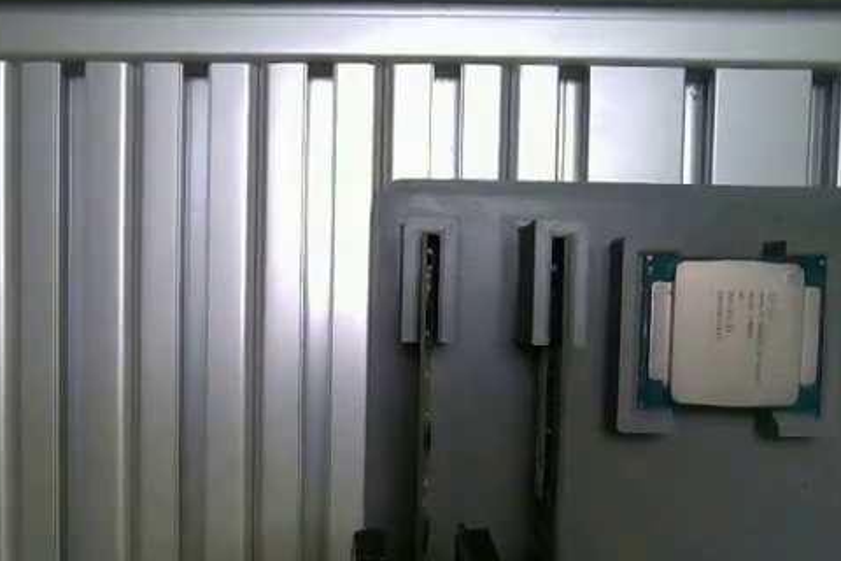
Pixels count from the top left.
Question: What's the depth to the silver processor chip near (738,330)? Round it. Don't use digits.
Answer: twenty centimetres

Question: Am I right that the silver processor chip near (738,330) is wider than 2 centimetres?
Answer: yep

